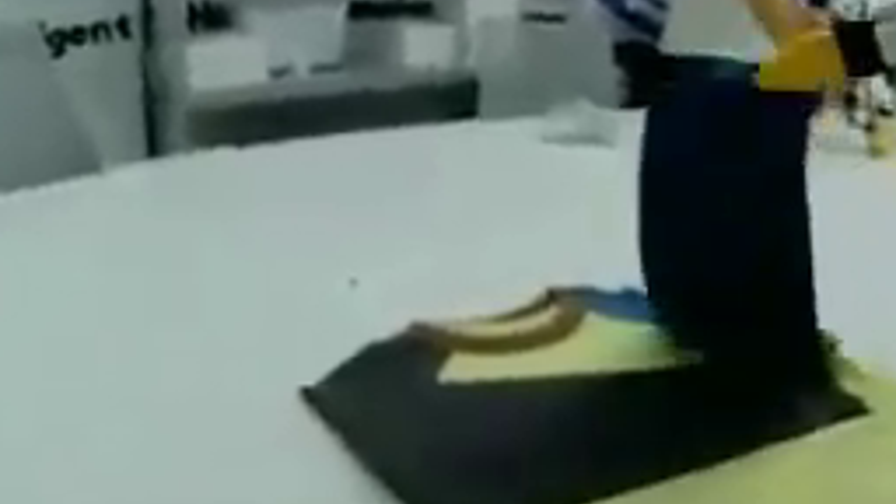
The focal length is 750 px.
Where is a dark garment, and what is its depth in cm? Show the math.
Pixel: (726, 257)
Opposite edges: (641, 226), (806, 218)
Apparent size = √((806 − 641)² + (226 − 218)²) = 165 px
True size ≈ 9.1 cm
Depth = focal length × true size ÷ apparent size = 750 × 9.1 ÷ 165 = 41.4 cm
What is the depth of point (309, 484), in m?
0.36
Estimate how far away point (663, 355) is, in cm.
50.8
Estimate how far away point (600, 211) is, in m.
0.82
